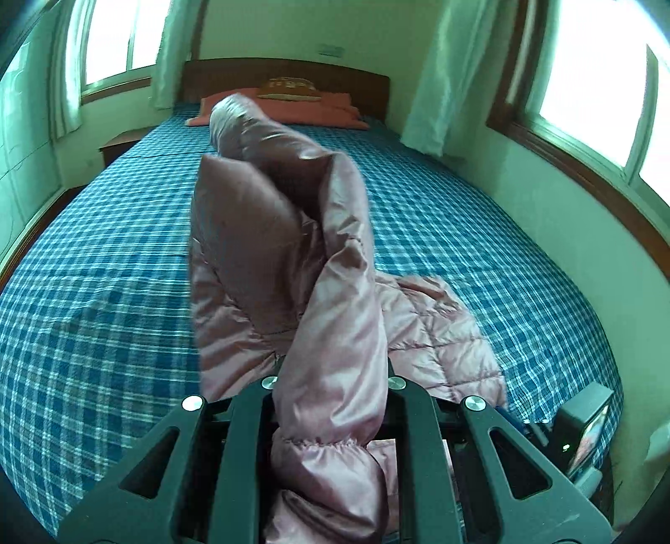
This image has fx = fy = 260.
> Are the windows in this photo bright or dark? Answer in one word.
Bright
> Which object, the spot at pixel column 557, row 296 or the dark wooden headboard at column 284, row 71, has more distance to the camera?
the dark wooden headboard at column 284, row 71
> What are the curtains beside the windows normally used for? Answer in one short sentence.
They are used to block light and give privacy.
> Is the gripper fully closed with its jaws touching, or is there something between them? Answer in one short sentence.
The jaws are not touching, as there is shiny pink fabric between them.
